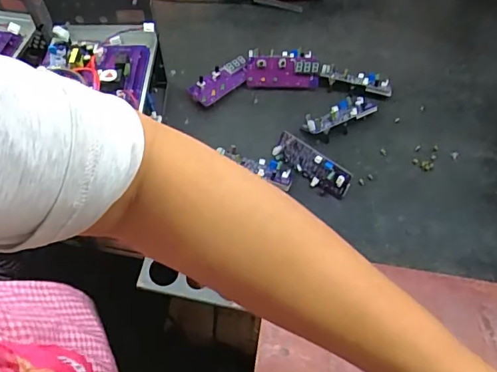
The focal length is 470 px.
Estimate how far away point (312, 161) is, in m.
0.635
